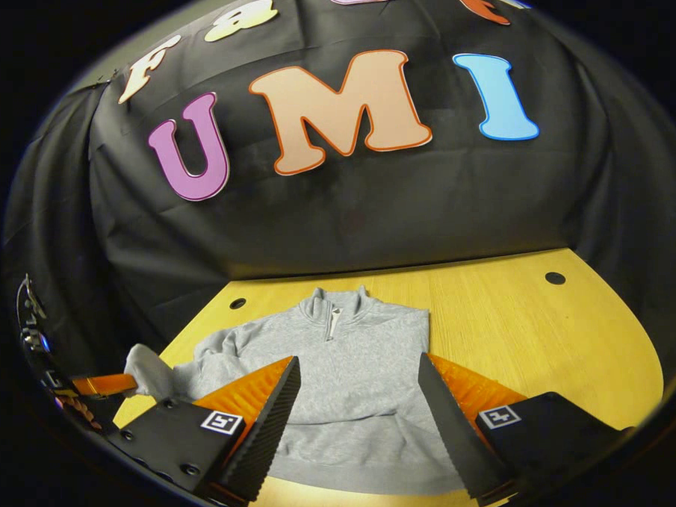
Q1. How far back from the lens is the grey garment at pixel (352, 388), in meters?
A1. 0.306 m

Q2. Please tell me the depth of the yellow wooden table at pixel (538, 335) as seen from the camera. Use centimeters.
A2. 27.7 cm

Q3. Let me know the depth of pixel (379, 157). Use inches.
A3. 19.7 in

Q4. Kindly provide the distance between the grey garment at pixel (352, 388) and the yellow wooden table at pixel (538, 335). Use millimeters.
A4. 330 mm

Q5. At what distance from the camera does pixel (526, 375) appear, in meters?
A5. 0.222 m

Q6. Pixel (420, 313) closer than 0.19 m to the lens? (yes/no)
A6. no

